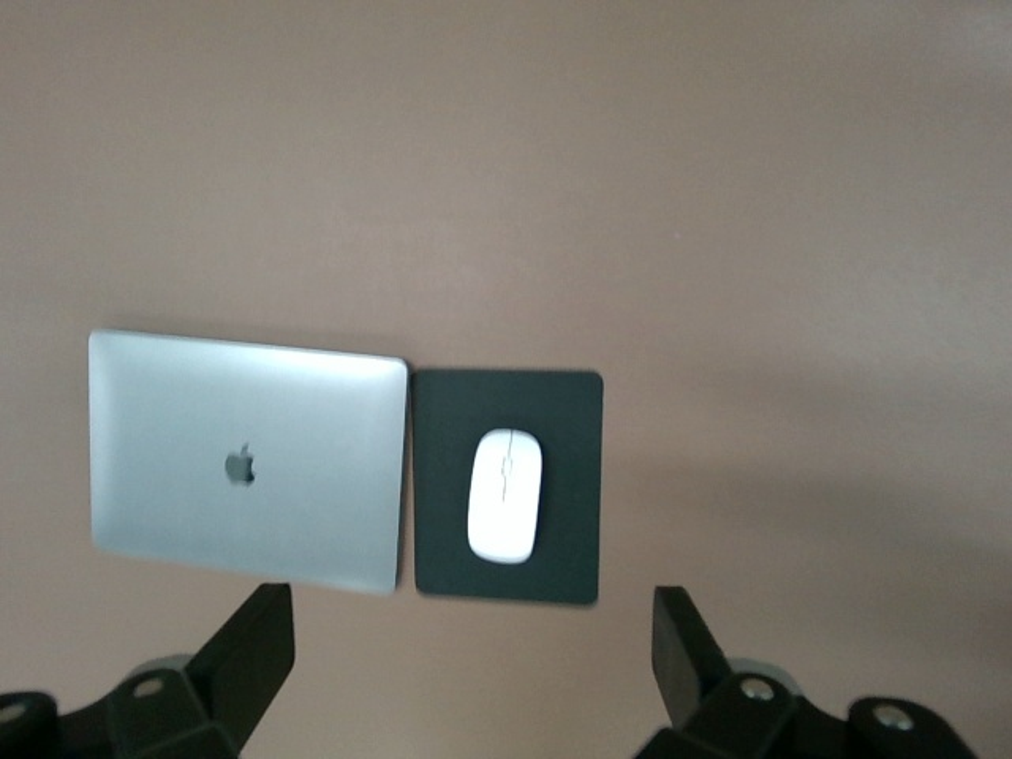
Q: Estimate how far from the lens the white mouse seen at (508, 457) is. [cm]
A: 51.1 centimetres.
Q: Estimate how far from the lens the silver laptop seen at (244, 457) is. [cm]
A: 55.3 centimetres.
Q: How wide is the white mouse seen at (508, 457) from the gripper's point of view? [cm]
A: 5.7 centimetres.
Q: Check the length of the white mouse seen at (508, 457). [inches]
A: 4.4 inches.
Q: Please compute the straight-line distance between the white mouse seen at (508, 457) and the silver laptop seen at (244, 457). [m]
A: 0.243 metres.
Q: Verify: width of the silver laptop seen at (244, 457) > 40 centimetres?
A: No.
